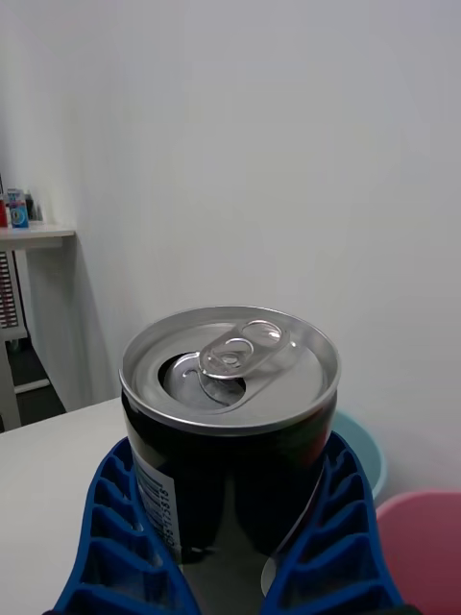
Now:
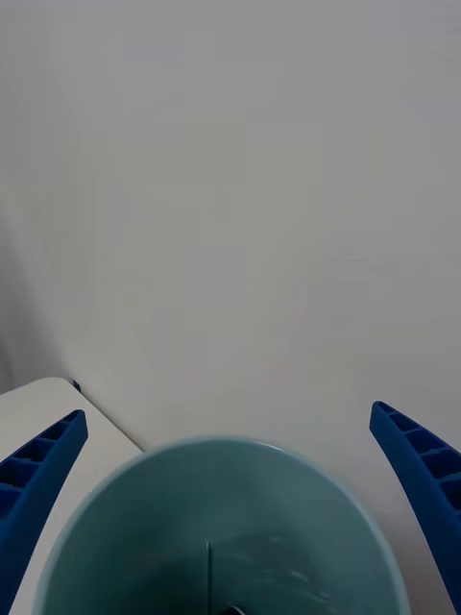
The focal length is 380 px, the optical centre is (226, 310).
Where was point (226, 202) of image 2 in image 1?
[292, 251]
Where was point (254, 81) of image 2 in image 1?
[309, 181]
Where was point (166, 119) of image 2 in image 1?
[255, 200]
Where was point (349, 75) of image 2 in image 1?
[362, 180]
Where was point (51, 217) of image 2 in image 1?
[167, 264]
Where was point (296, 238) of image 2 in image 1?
[335, 273]
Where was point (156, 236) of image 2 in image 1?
[244, 275]
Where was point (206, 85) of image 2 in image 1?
[281, 181]
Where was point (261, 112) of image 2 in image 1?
[314, 198]
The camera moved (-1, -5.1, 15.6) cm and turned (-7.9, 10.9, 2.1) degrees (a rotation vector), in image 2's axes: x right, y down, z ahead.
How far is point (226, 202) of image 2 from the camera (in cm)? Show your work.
In image 1: (292, 251)
Lens distortion: small
Without the rotation = (292, 251) rotated by (7.9, -10.9, -2.1) degrees = (217, 196)
Disparity in x = 217 - 226 = -9 px, too small to triangulate
Estimated depth ≈ 29.3 cm
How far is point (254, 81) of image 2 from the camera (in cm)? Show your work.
In image 1: (309, 181)
Lens distortion: small
Without the rotation = (309, 181) rotated by (7.9, -10.9, -2.1) degrees = (232, 121)
Disparity in y = 121 - 81 = 40 px
Pixels from centre = 121 - 310 = -189 px
Depth = (focal length · move down - pixels from centre · move ahead) / disparity = (380 · (-5.1) - (-189) · 15.6) / 40 = (-1938 - (-2948.4)) / 40 = 1010.4 / 40 = 25.3 cm
